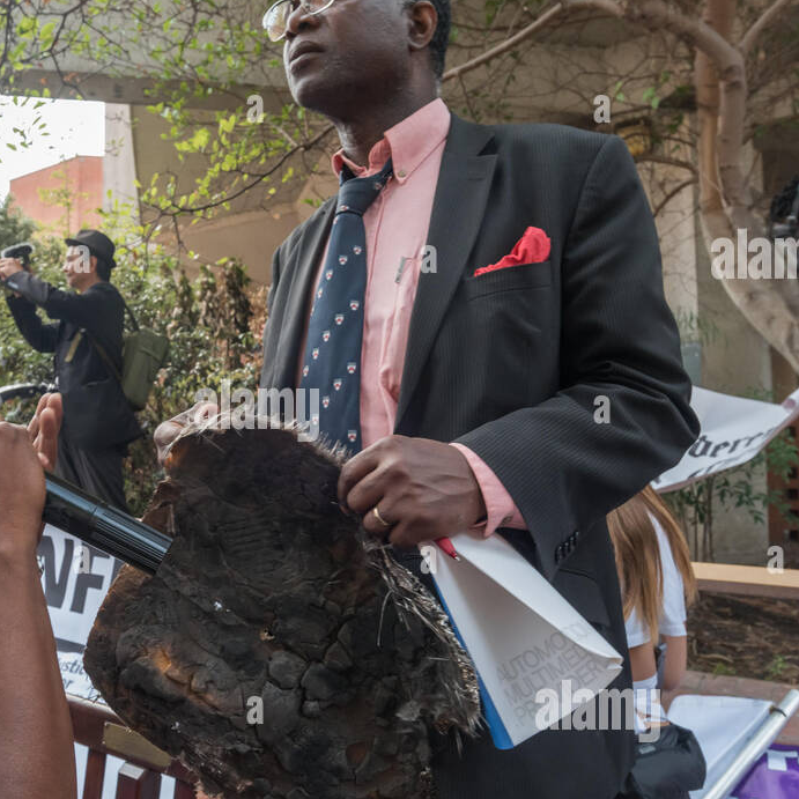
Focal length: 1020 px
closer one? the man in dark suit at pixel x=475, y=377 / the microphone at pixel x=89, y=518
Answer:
The microphone
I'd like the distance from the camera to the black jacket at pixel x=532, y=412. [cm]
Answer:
Approximately 87.4 centimetres
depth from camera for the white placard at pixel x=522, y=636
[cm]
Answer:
Approximately 80.2 centimetres
